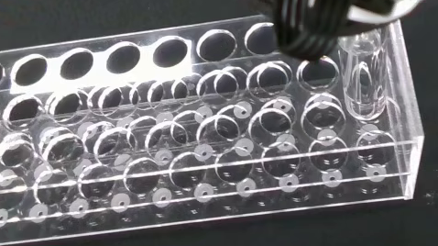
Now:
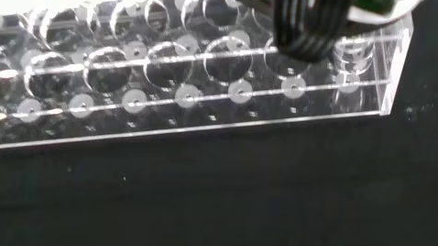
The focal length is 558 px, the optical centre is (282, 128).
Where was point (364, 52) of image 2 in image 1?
[388, 150]
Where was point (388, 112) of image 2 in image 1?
[411, 197]
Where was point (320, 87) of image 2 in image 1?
[354, 179]
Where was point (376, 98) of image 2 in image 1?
[400, 186]
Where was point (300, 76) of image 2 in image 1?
[337, 170]
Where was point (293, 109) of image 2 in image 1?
[331, 195]
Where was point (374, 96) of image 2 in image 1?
[398, 185]
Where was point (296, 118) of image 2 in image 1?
[334, 204]
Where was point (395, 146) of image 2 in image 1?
[418, 226]
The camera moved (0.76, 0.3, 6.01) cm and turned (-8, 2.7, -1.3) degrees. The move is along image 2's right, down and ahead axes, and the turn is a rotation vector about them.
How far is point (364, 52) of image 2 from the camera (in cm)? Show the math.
In image 1: (388, 150)
Lens distortion: small
Without the rotation = (388, 150) rotated by (8, -2.7, 1.3) degrees = (362, 74)
Parallax in y = 74 − 52 = 22 px
Pixels from centre = 74 − 128 = -54 px
Depth = (focal length × move down − pixels from centre × move ahead) ÷ parallax = (558 × 0.3 − (-54) × 6.01) ÷ 22 = (167.4 − (-324.54)) ÷ 22 = 491.94 ÷ 22 = 22.4 cm
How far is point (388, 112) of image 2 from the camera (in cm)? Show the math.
In image 1: (411, 197)
Lens distortion: small
Without the rotation = (411, 197) rotated by (8, -2.7, 1.3) degrees = (382, 121)
Parallax in y = 121 − 112 = 9 px, too small to triangulate
Estimated depth ≈ 24.5 cm
